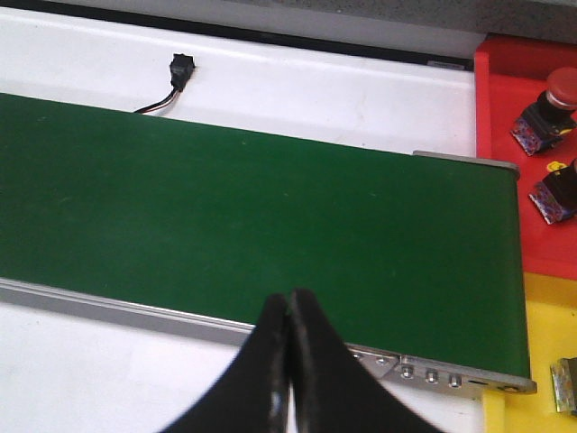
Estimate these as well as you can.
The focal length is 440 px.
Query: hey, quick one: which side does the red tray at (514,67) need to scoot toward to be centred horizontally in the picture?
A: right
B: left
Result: B
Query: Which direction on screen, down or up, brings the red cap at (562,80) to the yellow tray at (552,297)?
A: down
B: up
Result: A
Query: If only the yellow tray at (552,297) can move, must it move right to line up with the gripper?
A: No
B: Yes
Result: A
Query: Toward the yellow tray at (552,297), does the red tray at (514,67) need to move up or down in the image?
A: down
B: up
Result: A
